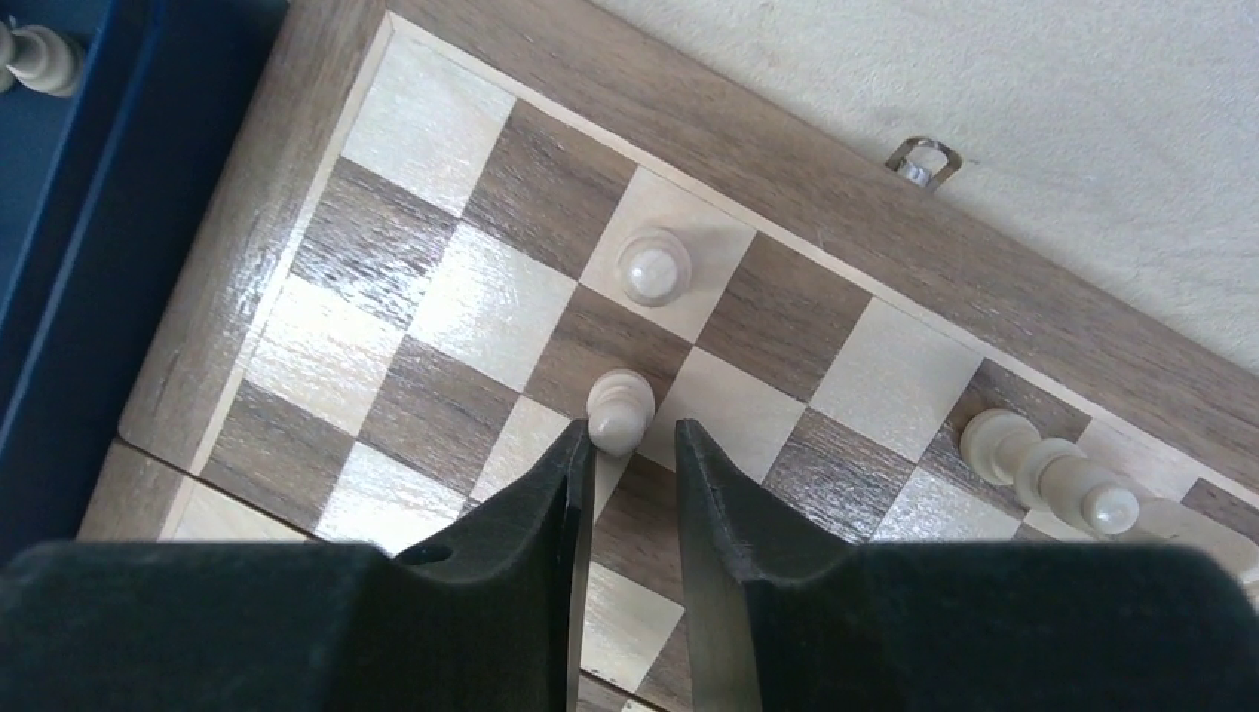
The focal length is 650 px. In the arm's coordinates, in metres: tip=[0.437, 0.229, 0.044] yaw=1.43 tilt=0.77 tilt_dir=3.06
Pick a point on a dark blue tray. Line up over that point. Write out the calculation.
Dark blue tray: at (112, 169)
Where the gripper would land: (634, 432)
Gap right in the image ≈ -0.098 m
Gap up in the image ≈ 0.057 m
Image right, in the arm's axes = (cos(yaw), sin(yaw)) = (cos(1.43), sin(1.43)) = (0.140, 0.990)
Image up, in the arm's axes = (-sin(yaw), cos(yaw)) = (-0.990, 0.140)
Move = gap right · image right + gap up · image up = -0.098 · (0.140, 0.990) + 0.057 · (-0.990, 0.140) = (-0.070, -0.089) m
Goal = tip + move = (0.437, 0.229) + (-0.070, -0.089) = (0.367, 0.140) m
Length of the move = √((-0.070)² + (-0.089)²) = 0.113 m
Already lined up (within 0.02 m)? 0.113 ≥ 0.02, so no
